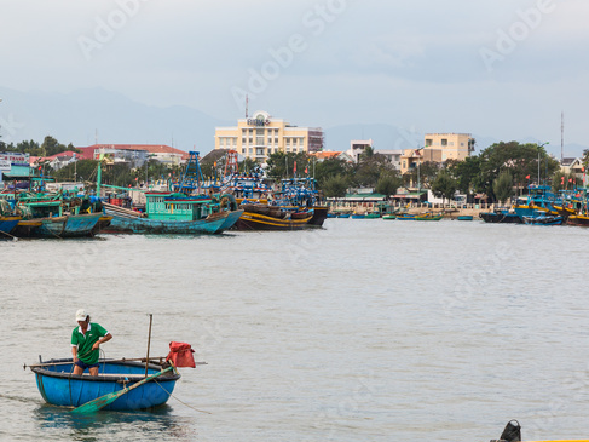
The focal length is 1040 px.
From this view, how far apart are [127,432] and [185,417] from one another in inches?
71.4

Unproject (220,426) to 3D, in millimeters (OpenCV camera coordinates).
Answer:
(-1340, 3713, 18781)

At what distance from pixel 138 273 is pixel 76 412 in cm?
3627

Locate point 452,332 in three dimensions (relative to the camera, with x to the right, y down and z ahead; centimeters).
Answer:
(499, 352, 3343)

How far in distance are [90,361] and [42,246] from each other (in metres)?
60.0

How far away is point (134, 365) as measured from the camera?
63.8 ft

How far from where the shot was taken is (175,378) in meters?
19.1

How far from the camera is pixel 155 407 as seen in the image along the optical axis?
63.7 feet

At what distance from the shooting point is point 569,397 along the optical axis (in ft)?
74.2

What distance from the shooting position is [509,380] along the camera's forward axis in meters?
24.6

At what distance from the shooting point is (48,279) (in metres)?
49.8

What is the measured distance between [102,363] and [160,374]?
1341mm

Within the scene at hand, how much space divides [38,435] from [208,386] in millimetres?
5700

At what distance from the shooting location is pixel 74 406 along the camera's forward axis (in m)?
18.9

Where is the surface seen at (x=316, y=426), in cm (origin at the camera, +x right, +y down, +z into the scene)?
(39, 375, 1910)

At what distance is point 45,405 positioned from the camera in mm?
19836

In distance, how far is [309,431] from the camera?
736 inches

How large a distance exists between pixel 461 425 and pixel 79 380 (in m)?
7.06
